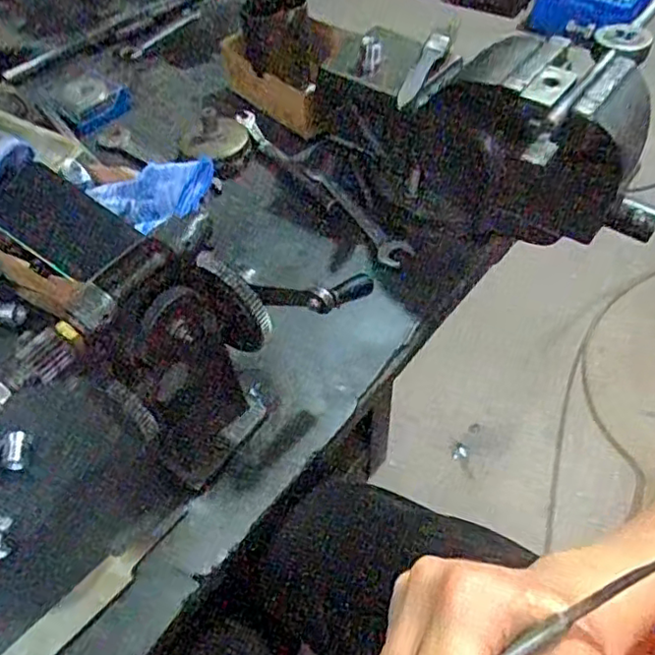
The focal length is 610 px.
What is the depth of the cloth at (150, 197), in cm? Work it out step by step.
Opposite edges: (100, 205), (212, 161)
True span across the view ≈ 11.2 cm
Span in pixels = √((212 − 100)² + (205 − 161)²) = 120 px
Distance = focal length × true span / span in pixels = 610 × 11.2 / 120 = 56.9 cm
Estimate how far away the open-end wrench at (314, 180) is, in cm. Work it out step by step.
Opposite edges: (242, 110), (402, 260)
True span across the view ≈ 22.5 cm
Span in pixels = √((402 − 242)² + (260 − 110)²) = 219 px
Distance = focal length × true span / span in pixels = 610 × 22.5 / 219 = 62.7 cm
